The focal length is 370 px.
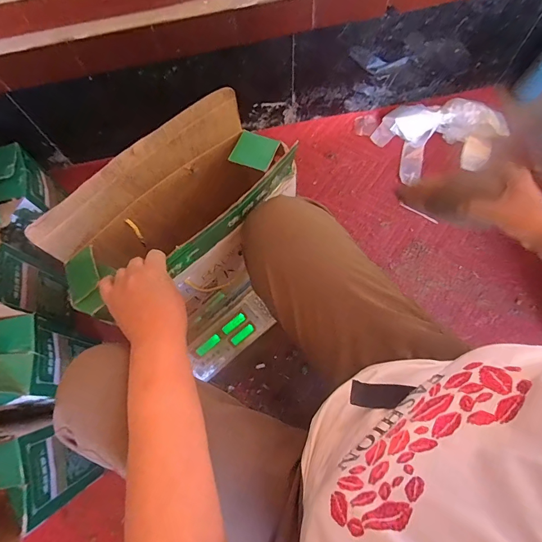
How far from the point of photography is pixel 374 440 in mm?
307

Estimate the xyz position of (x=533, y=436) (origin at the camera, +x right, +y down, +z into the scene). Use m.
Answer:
(0.166, 0.105, 0.234)

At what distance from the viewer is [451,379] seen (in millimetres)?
315

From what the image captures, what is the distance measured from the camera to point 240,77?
82.1 cm

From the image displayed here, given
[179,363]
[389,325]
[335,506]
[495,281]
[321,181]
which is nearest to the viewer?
[335,506]

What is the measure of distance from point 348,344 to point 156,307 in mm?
236

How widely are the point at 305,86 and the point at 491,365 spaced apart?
841 millimetres

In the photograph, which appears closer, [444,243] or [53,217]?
[53,217]

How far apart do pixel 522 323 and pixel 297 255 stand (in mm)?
628

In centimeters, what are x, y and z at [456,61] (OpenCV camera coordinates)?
(46.4, -52.6, 92.5)

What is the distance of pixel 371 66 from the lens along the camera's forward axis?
109.6cm

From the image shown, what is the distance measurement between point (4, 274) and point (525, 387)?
0.785 metres

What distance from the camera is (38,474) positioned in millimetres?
555

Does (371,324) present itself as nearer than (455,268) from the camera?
Yes

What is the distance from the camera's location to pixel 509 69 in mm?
963

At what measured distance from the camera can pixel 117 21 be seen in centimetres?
63.8

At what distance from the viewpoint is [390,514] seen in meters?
0.233

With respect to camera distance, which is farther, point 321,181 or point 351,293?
point 321,181

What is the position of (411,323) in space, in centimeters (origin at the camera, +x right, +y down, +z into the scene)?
(17.3, 6.4, 45.6)

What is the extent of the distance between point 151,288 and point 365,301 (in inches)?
10.01

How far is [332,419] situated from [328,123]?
2.735 ft

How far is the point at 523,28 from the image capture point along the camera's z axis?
0.857 meters

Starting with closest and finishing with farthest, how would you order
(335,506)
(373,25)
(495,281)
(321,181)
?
(335,506) < (373,25) < (495,281) < (321,181)
